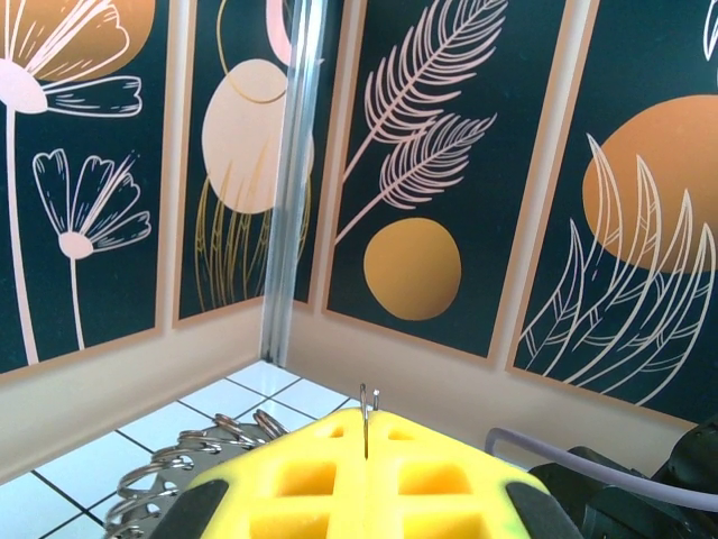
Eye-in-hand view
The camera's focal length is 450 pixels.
1. Which has the larger depth value, the point at 101,76 or the point at 398,282?
point at 398,282
2. Is the point at 515,357 in excess of 100 cm from the lens? True or false?
false
3. What's the depth to the point at 53,301 (centimetres)?
50.8
